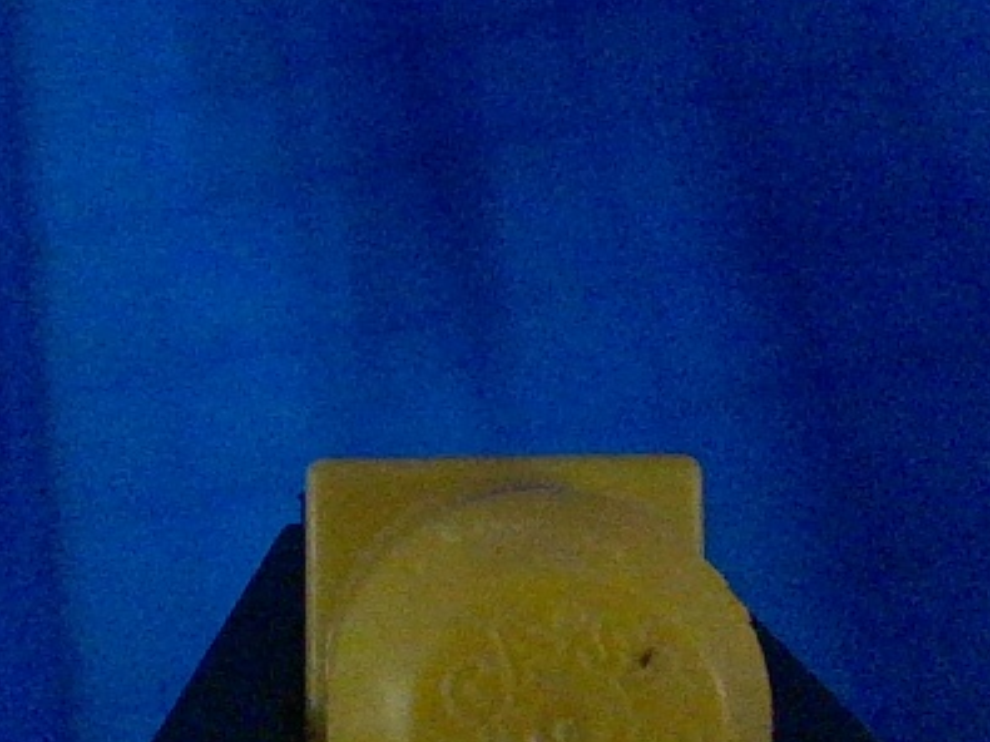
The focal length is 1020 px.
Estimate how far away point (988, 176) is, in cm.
21.6
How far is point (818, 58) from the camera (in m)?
0.226
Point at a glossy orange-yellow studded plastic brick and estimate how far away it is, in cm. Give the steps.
Location: (542, 708)
Endpoints: (307, 688), (768, 688)
Span in the image = 768 - 307 = 461 px
True span ≈ 3.1 cm
Depth = focal length * true span / span in the image = 1020 * 3.1 / 461 = 6.9 cm
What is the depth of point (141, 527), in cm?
21.5
